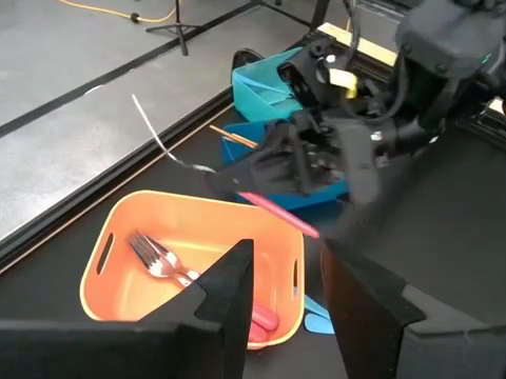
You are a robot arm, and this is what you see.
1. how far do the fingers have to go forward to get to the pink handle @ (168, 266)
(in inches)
9.5 inches from the fingertips.
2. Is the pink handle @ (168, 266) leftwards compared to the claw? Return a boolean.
True
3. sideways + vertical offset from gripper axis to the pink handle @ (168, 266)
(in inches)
It's 4.4 inches to the left and 6.2 inches down.
